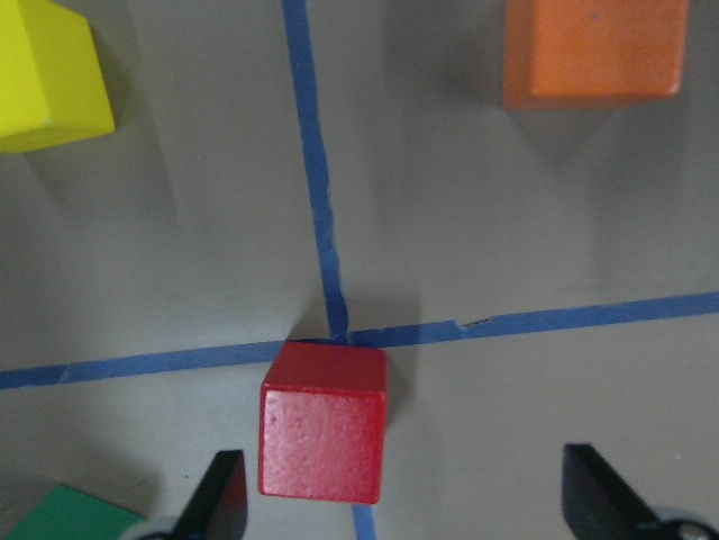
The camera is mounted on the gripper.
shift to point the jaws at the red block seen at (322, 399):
2.7 cm left; 0.3 cm up.
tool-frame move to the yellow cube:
12.3 cm left; 11.7 cm up; 4.0 cm forward.
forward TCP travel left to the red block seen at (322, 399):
4.3 cm.
